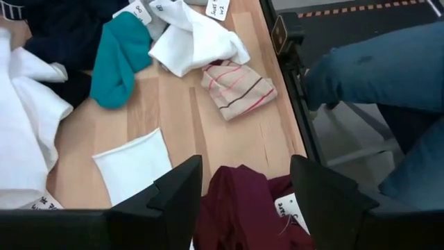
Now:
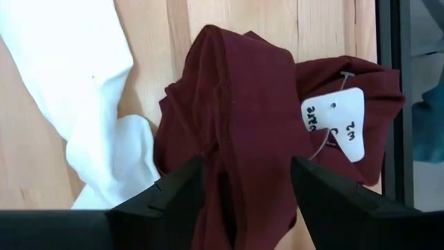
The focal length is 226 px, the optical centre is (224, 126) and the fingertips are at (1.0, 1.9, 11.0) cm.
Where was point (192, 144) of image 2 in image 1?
[216, 231]
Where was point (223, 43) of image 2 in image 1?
[231, 176]
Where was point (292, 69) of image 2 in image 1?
[267, 184]
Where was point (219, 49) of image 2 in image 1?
[230, 180]
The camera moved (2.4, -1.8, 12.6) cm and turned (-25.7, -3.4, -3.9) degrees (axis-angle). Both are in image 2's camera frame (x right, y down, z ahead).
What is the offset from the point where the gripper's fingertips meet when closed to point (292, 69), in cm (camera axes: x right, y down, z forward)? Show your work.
In image 1: (267, 184)
Lens distortion: small, but the parallax is too slight for a reliable depth
Depth ≈ 13.1 cm
Right of the camera = (x − centre x) × depth ÷ focal length = (292 − 224) × 13.1 ÷ 226 = 3.9 cm
Down from the camera = (y − centre y) × depth ÷ focal length = (69 − 126) × 13.1 ÷ 226 = -3.3 cm
Offset = (right, down, depth) − fingertips = (3.9, -3.3, 13.1) − (1.0, 1.9, 11.0) = (2.9, -5.2, 2.1) cm
If I closed now, would that point be between the fingertips? no
